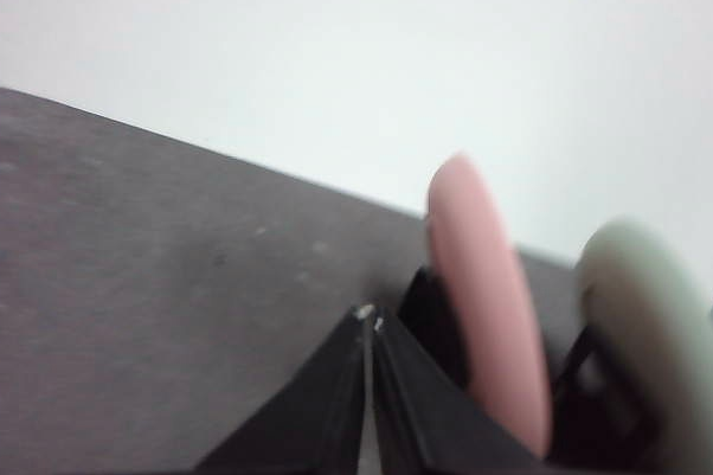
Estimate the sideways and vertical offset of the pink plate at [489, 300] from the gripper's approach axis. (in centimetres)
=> right 6.2 centimetres and down 7.9 centimetres
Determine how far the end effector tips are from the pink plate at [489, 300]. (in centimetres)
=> approx. 17.0 centimetres
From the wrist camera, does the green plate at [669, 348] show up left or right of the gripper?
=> right
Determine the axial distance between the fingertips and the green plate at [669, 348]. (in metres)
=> approx. 0.169 metres
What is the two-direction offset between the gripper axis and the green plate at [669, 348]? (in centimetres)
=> right 18.1 centimetres and down 13.2 centimetres
